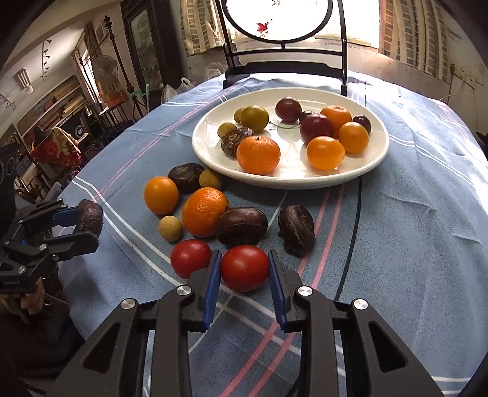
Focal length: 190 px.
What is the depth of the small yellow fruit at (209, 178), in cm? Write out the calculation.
Actual size ≈ 2.4 cm
Edges: (199, 177), (222, 180)
Size in pixels = √((222 - 199)² + (180 - 177)²) = 23 px
Depth = focal length × actual size / size in pixels = 190 × 2.4 / 23 = 19.8 cm
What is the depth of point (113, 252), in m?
0.17
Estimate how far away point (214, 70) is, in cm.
100.9
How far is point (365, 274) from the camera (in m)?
0.11
